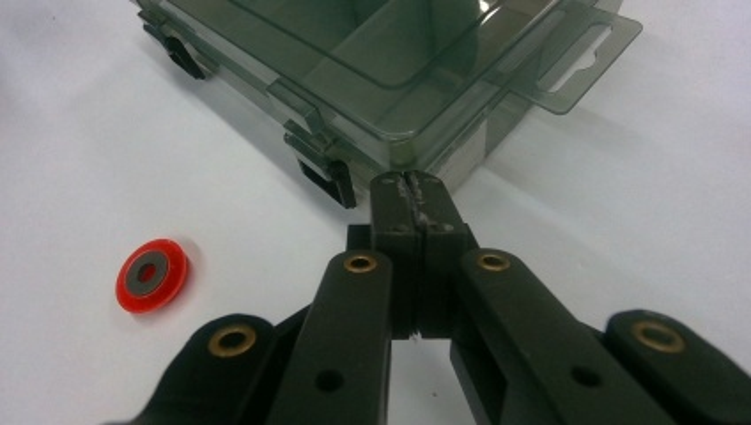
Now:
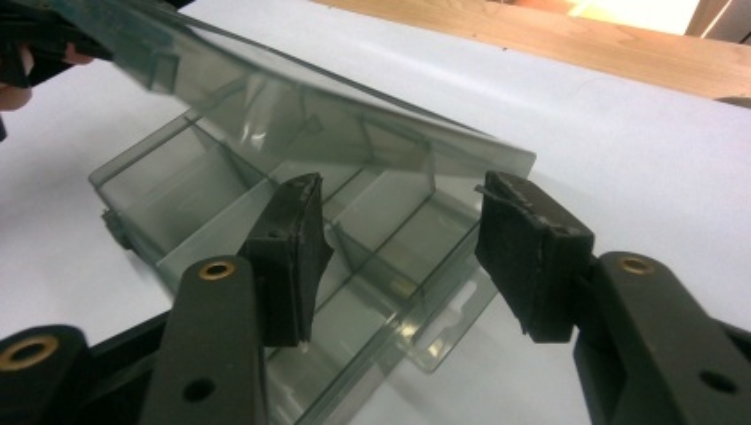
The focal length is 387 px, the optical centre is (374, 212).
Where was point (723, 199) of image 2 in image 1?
out of view
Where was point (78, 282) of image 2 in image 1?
[120, 107]
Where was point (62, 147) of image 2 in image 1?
out of view
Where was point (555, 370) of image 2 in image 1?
[684, 144]
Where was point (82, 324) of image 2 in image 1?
[132, 144]
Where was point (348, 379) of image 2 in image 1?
[468, 120]
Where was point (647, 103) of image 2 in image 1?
out of view
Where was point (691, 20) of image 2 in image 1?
out of view
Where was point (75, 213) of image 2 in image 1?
[102, 46]
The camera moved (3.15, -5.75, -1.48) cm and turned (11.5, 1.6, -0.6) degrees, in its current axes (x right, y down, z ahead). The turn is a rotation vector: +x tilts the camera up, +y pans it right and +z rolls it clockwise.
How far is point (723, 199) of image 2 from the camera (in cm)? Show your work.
Same point in image 1: out of view, so can't triangulate
Depth ≈ 17.9 cm
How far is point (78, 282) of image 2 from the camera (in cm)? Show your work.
Same point in image 1: (120, 107)
Lens distortion: small
With the camera's turn undone = (120, 107) rotated by (-11.5, -1.6, 0.6) degrees = (114, 183)
Disparity in y = 183 - 282 = -99 px
Pixels from centre = 183 - 212 = -29 px
Depth = (focal length * move down - pixels from centre * move ahead) / disparity = (387 * (-5.75) - (-29) * (-1.48)) / (-99) = (-2225.25 - 42.92) / (-99) = -2268.17 / (-99) = 22.9 cm
